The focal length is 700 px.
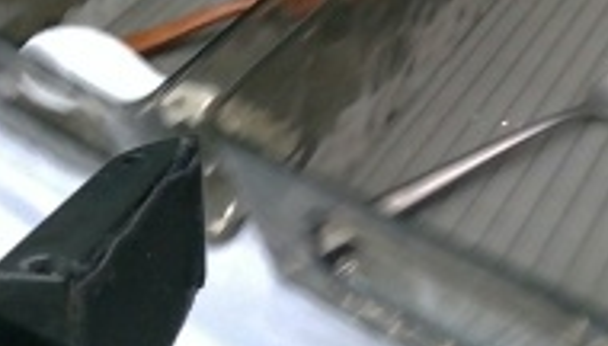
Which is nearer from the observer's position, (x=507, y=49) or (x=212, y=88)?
(x=212, y=88)

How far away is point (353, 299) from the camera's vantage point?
215 mm

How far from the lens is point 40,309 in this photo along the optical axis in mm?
66

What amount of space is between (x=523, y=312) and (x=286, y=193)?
68 millimetres

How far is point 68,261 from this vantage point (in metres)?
0.067

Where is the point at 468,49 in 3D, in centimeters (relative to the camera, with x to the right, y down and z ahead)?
(7.3, -5.5, 30.0)

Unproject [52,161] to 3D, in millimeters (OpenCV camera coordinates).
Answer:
(-106, -5, 310)

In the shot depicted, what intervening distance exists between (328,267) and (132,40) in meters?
0.182

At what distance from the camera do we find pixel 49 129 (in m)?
0.279

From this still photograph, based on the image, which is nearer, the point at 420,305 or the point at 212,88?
the point at 420,305

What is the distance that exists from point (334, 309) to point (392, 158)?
6.7 centimetres

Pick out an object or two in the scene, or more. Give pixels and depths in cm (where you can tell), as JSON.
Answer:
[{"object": "steel fork", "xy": [571, 116], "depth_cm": 25.8}, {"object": "white spoon", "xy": [81, 62]}]

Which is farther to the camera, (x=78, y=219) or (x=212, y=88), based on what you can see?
(x=212, y=88)

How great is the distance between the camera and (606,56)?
0.920ft

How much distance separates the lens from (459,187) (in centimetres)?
25.4

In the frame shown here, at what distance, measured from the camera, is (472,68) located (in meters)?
0.292

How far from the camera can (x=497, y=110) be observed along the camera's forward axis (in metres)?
0.274

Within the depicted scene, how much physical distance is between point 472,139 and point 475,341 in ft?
0.355
